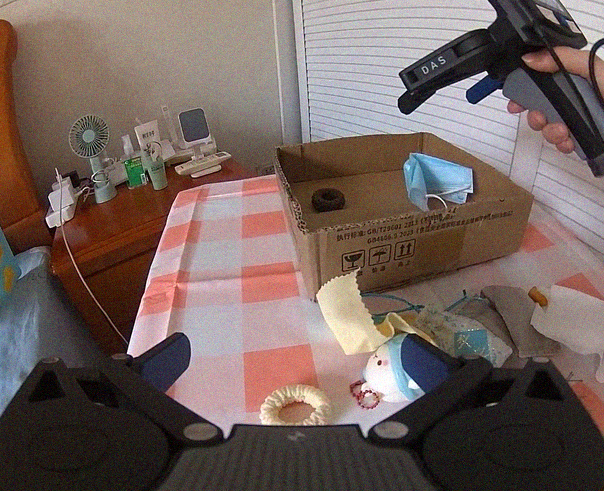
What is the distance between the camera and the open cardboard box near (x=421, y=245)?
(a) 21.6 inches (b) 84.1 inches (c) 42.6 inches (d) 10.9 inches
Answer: d
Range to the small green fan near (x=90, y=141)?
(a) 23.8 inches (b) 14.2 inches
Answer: a
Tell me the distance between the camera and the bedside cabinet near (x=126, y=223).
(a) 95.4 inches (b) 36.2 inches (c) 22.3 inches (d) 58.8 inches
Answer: c
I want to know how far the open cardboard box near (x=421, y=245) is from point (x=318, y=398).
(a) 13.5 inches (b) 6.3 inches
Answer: b
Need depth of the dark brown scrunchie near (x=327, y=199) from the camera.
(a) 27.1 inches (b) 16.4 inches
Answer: b
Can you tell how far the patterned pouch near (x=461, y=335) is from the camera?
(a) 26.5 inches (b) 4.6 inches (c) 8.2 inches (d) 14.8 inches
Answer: c
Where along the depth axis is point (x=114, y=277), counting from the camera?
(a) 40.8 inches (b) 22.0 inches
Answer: b
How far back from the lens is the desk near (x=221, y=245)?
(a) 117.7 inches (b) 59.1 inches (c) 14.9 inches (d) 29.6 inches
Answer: c
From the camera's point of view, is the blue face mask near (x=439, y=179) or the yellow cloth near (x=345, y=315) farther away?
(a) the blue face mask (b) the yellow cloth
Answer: a
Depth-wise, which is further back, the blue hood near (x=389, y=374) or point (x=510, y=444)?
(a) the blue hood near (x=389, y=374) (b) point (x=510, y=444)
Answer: a
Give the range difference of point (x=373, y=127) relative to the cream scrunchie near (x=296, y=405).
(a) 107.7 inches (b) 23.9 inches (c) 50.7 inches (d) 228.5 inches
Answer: b
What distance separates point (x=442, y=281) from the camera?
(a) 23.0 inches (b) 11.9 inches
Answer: b
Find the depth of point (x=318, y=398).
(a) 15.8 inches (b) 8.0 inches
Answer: b
